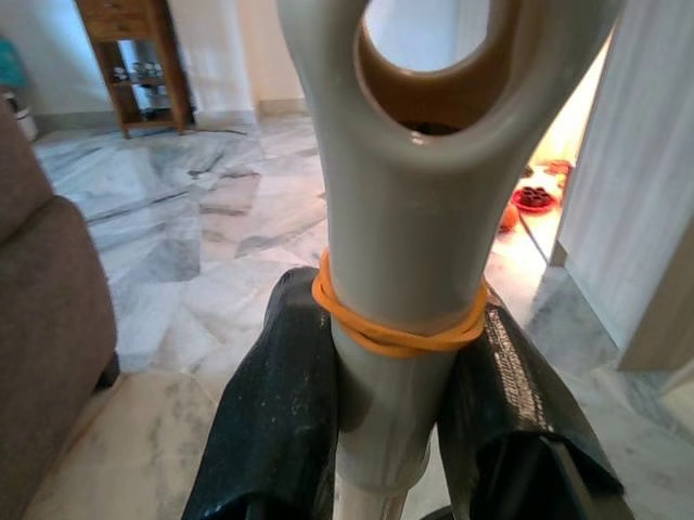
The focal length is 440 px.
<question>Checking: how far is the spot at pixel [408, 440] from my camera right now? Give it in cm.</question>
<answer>8.1 centimetres</answer>
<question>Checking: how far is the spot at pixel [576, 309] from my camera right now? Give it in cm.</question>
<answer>112.9 centimetres</answer>
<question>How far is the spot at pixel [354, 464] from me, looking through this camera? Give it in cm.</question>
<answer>8.9 centimetres</answer>
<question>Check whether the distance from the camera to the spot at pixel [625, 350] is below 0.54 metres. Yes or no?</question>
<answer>no</answer>
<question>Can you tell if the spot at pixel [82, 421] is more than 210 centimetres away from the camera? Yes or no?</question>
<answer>no</answer>
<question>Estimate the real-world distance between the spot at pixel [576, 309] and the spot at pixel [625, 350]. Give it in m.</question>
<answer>0.214 metres</answer>
